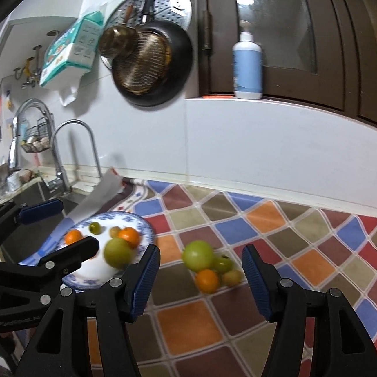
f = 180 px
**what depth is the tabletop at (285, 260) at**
About 25.4 centimeters

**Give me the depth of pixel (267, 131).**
About 32.4 centimeters

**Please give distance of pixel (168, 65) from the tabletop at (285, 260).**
About 42.9 centimeters

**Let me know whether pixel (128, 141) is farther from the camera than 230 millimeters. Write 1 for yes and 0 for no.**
1

